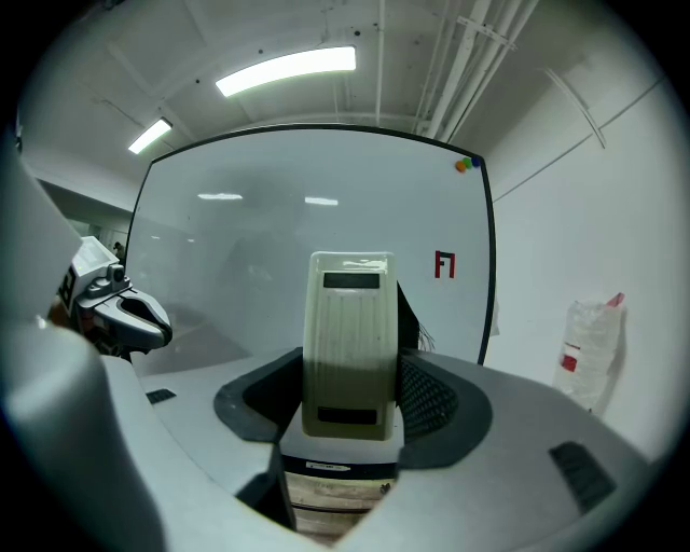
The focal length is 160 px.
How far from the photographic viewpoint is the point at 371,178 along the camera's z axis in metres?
0.33

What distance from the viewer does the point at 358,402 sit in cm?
7.6

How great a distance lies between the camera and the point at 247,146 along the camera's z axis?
332 millimetres

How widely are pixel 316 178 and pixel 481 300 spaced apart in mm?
472

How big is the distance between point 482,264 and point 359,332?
396 mm

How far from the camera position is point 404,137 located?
338 millimetres

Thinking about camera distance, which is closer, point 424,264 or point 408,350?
point 408,350

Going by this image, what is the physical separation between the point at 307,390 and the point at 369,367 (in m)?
0.04

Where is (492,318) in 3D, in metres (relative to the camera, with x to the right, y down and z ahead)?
(0.353, 0.115, 0.318)

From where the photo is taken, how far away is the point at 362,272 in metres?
0.10

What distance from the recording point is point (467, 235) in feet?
1.08

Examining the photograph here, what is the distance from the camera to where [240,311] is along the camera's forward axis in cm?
31.1

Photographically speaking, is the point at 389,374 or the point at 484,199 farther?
the point at 484,199

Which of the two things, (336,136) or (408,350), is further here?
(336,136)

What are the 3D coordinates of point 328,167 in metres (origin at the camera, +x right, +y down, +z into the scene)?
(-0.046, -0.235, 0.331)

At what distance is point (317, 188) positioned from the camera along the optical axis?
0.33 m

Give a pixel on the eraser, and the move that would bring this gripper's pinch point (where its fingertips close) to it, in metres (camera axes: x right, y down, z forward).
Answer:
(347, 340), offset (0.006, -0.015, -0.020)
